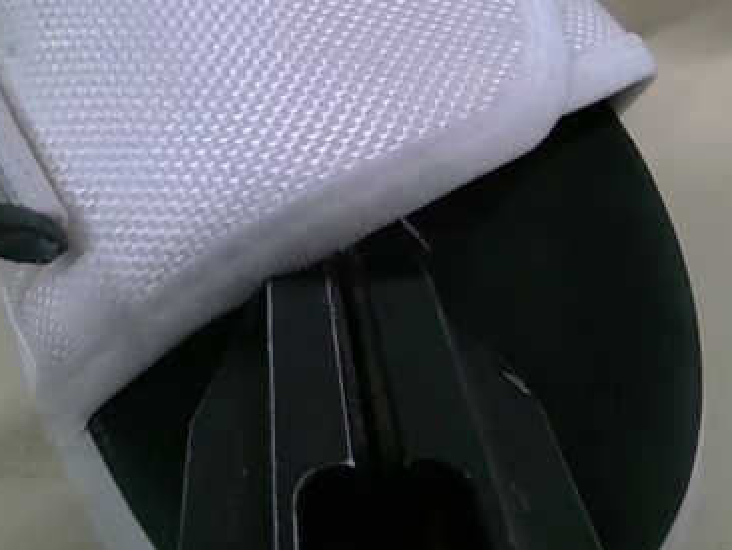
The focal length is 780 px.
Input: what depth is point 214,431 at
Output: Approximately 6.8 cm.
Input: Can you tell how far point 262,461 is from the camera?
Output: I'd say 6.4 cm.
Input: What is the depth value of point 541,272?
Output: Roughly 10.4 cm from the viewpoint.
